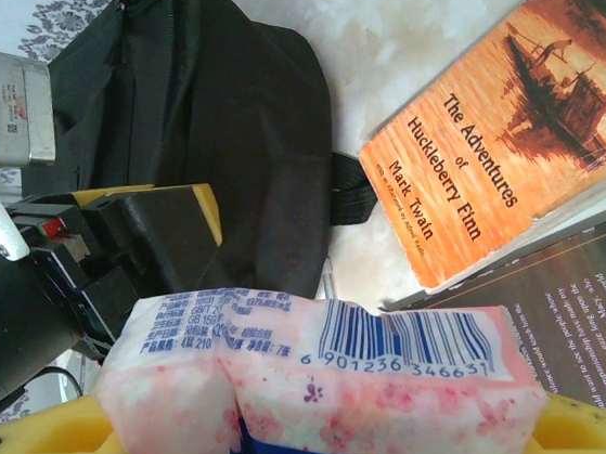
Please report the distance between the lens and pixel (504, 143). (in inches) Answer in JSON.
Answer: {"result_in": 8.4}
Please report the distance between the lens and pixel (532, 178). (in inches) Answer in JSON.
Answer: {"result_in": 8.0}
Please report the distance between the lens and pixel (433, 30). (in inches) Answer in JSON.
Answer: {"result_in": 10.6}
Please report the distance between the lens and pixel (521, 10). (in inches) Answer in JSON.
Answer: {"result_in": 8.4}
